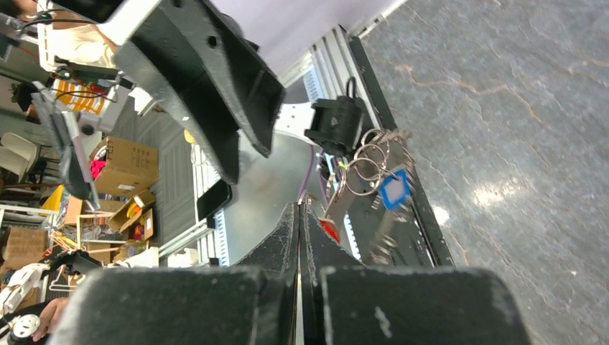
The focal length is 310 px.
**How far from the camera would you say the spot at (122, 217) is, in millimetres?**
Somewhere near 2741 mm.

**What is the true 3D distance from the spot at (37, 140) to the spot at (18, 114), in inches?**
I'd say 22.6 in.

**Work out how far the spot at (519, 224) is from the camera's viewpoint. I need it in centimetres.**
The camera is 41.3 cm from the spot at (519, 224).

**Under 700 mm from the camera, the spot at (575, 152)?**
yep

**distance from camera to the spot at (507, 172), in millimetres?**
Roughly 436 mm from the viewpoint.

